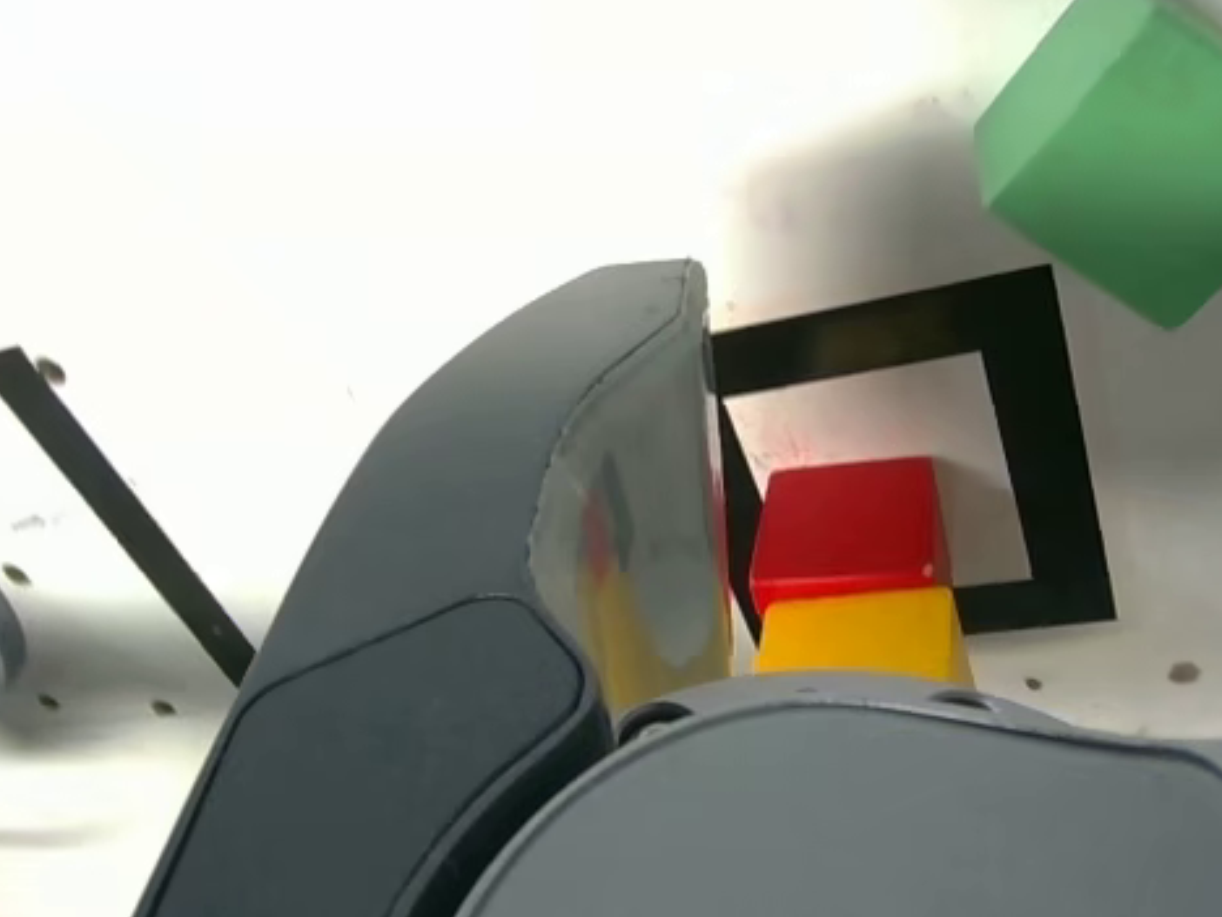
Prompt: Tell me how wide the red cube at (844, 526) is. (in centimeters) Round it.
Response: 4

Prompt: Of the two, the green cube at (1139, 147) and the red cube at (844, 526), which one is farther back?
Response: red cube

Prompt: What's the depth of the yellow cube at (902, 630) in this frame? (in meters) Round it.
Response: 0.21

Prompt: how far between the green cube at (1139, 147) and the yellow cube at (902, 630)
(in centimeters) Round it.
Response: 11

